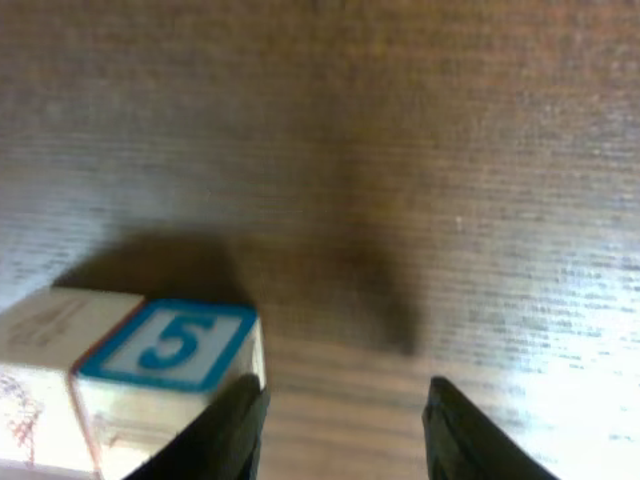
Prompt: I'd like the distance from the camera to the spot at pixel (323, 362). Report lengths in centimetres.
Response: Around 10.9 centimetres.

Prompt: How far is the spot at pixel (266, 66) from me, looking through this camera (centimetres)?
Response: The spot at pixel (266, 66) sits about 8.5 centimetres away.

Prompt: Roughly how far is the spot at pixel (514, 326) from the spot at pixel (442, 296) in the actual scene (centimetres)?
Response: approx 1.8 centimetres

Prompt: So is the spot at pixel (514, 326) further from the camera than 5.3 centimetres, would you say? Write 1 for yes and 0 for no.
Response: 1

